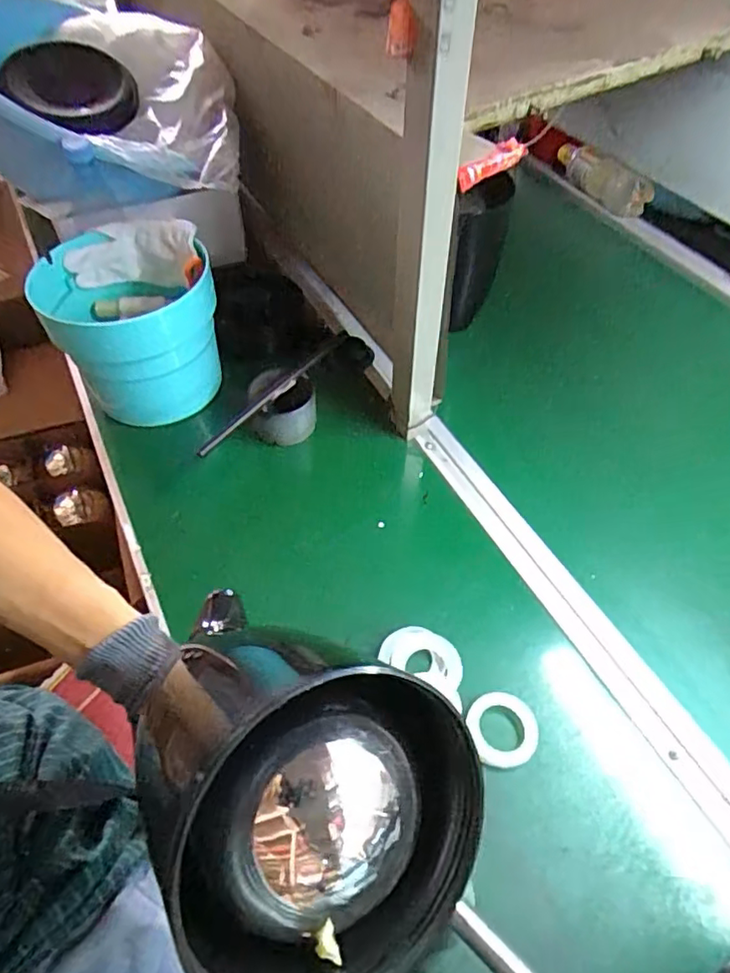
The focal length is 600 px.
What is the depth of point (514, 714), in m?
0.493
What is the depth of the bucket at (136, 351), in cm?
70.5
